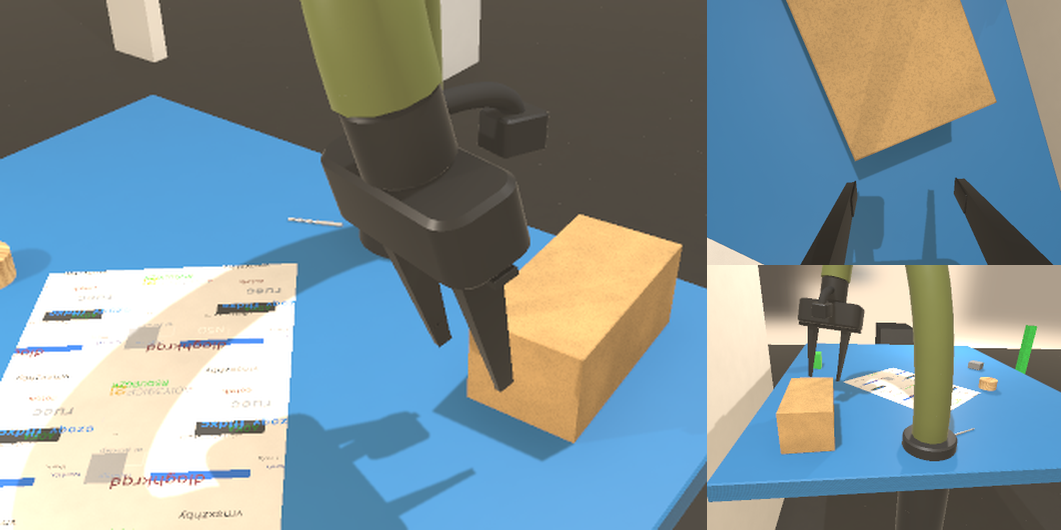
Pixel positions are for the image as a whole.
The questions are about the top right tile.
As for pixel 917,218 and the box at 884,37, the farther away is pixel 917,218.
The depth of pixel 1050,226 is 19.7 cm.
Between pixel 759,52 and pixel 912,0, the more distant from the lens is pixel 759,52.
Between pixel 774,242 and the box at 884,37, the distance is 17.8 cm.
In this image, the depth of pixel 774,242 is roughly 18.4 cm.
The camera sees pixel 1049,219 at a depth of 19.7 cm.
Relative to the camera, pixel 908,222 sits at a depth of 19.0 cm.
